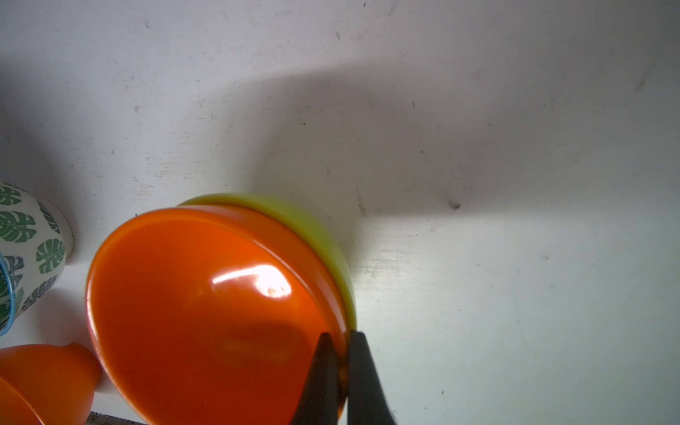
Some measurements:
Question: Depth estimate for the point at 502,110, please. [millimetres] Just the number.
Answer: 119

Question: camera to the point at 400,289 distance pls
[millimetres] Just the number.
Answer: 155

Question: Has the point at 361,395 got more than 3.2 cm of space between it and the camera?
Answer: Yes.

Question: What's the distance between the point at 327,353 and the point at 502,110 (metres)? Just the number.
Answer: 0.131

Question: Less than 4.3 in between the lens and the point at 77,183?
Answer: No.

